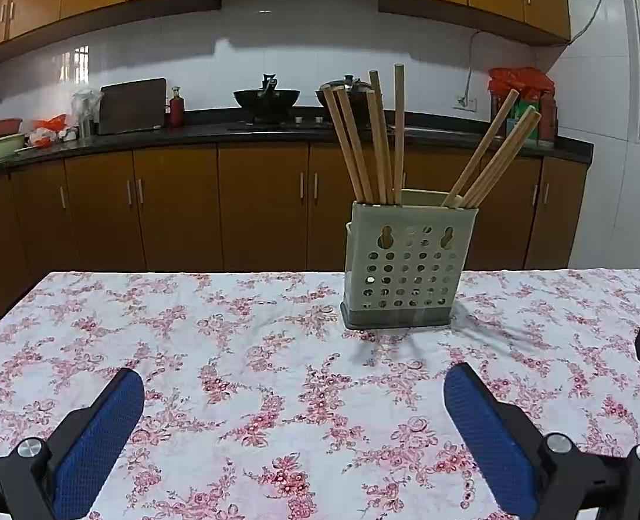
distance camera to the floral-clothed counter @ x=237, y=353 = 354 mm
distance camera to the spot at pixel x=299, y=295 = 470 mm
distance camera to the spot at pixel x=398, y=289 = 395 mm
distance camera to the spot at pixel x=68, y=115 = 1726 mm
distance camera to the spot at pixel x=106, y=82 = 1713 mm
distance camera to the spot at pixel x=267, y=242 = 1607 mm
